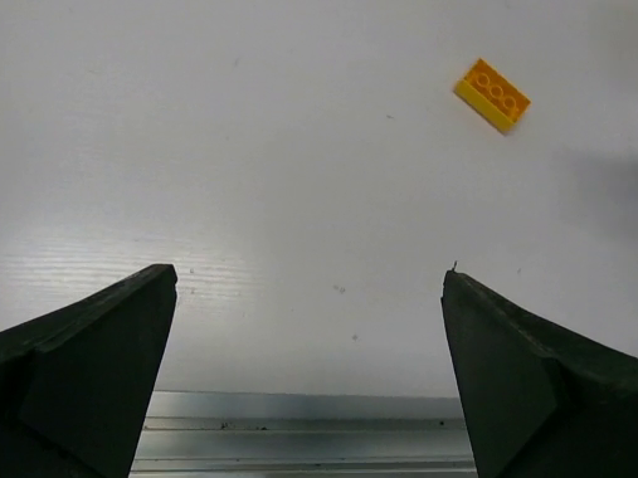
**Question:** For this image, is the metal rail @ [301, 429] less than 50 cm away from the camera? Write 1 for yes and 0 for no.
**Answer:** 1

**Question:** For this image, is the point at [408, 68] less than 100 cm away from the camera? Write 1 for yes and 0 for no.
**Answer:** 1

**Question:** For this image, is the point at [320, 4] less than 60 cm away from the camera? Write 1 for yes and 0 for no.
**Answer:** 1

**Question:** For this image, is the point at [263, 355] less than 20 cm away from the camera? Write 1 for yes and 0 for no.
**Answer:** 0

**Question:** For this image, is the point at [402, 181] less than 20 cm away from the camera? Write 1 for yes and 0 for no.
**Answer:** 0

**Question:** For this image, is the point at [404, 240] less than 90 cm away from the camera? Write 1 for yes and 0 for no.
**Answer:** 1

